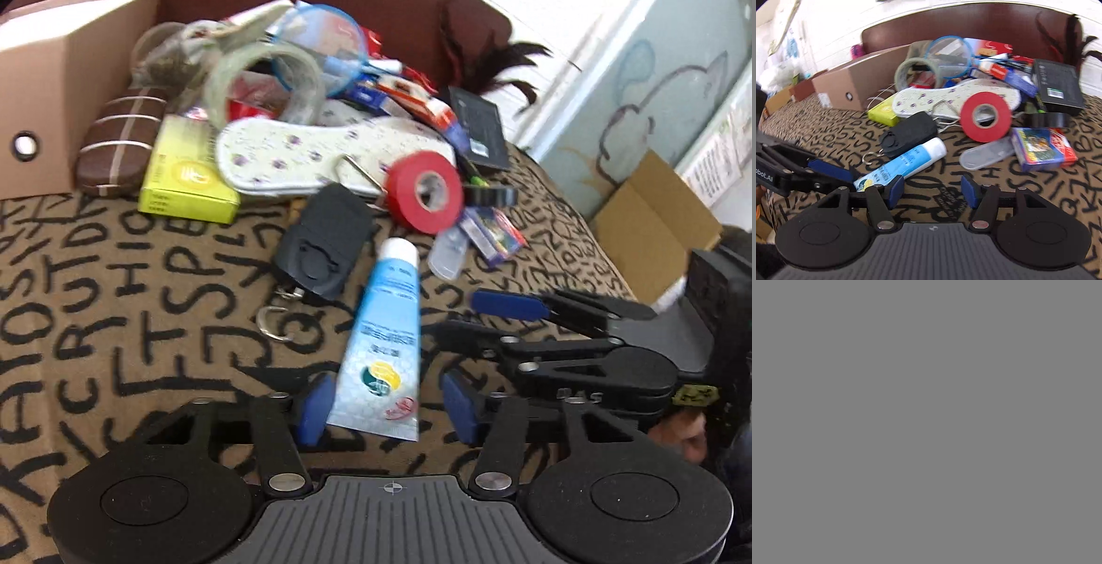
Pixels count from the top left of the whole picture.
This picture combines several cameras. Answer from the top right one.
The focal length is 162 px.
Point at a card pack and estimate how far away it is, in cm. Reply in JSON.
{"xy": [1041, 149], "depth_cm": 16.8}
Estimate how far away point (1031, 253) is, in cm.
3.5
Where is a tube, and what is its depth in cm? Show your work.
Pixel: (907, 159)
Opposite edges: (895, 158), (907, 178)
Apparent span = √((907 − 895)² + (178 − 158)²) = 23 px
Real span ≈ 2.8 cm
Depth = focal length × real span ÷ apparent span = 162 × 2.8 ÷ 23 = 19.7 cm
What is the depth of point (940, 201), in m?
0.15
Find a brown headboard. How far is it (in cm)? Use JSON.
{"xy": [972, 21], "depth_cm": 37.4}
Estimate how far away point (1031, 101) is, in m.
0.23
